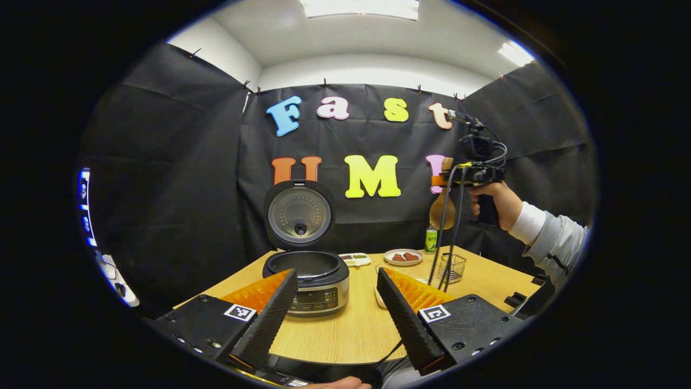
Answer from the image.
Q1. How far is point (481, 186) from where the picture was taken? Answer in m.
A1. 0.242 m

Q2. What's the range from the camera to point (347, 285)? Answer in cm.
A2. 36.0 cm

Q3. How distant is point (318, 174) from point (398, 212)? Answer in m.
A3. 0.539 m

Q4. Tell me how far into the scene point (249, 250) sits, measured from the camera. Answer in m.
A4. 0.927 m

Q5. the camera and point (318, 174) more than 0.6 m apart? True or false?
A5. True

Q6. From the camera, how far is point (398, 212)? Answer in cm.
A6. 98.4 cm

